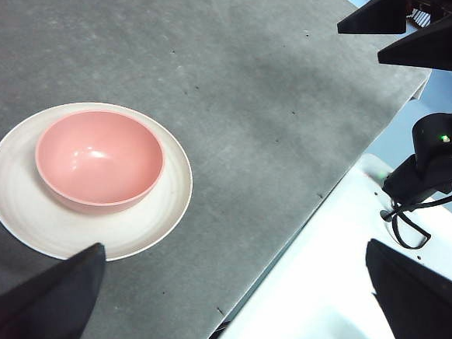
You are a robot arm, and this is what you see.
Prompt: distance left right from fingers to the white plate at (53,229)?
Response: Left: 18.2 cm.

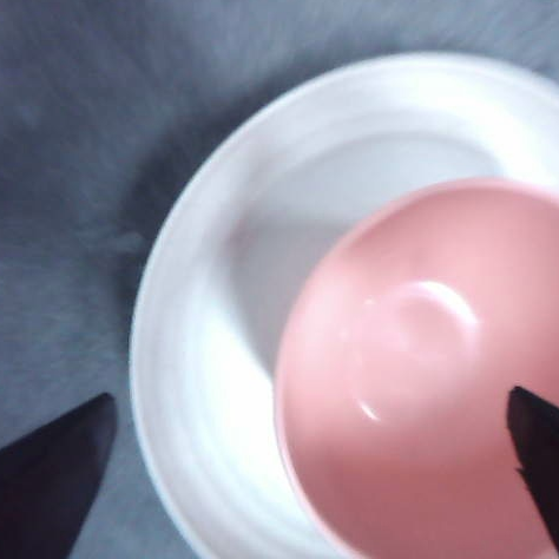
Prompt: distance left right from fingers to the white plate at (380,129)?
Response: Right: 2.3 cm.

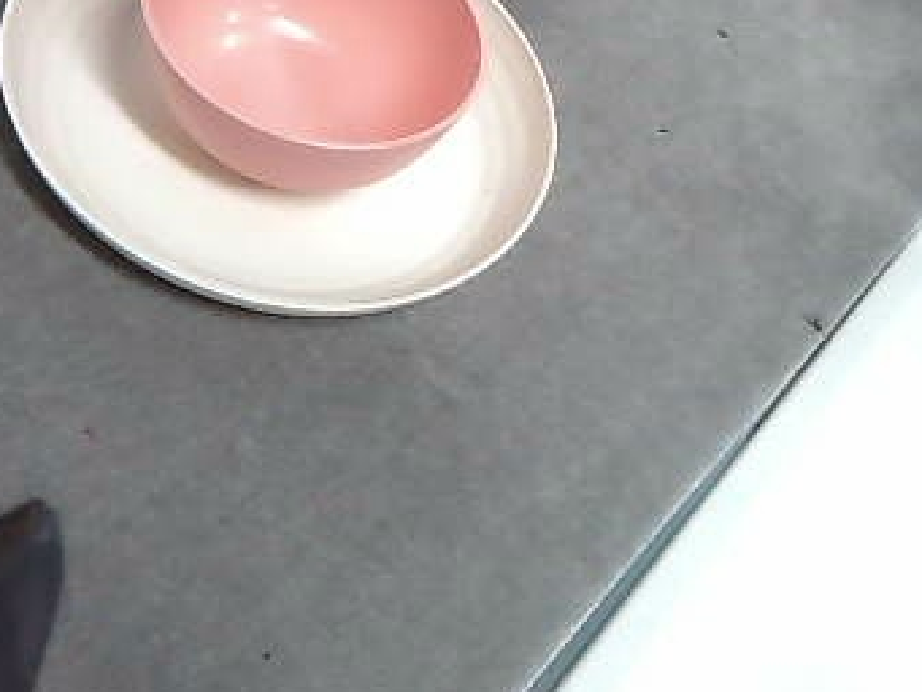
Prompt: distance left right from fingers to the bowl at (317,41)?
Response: Left: 8.1 cm.

